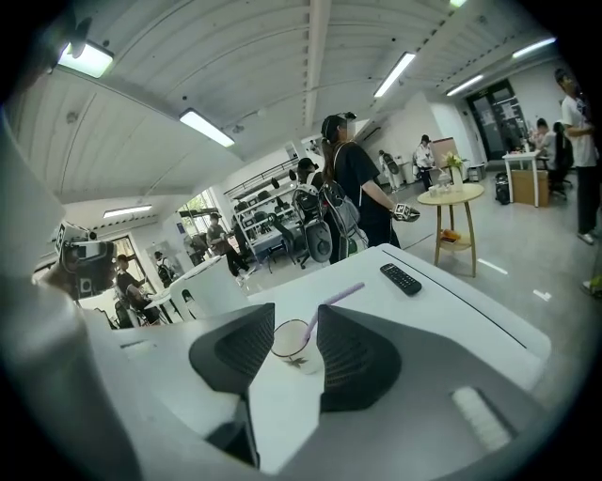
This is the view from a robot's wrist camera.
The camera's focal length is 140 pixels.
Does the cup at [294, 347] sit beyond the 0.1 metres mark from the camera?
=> yep
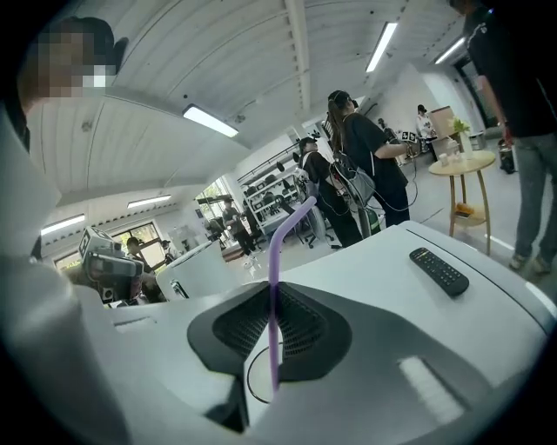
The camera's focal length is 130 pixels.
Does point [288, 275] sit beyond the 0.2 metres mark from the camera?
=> yep
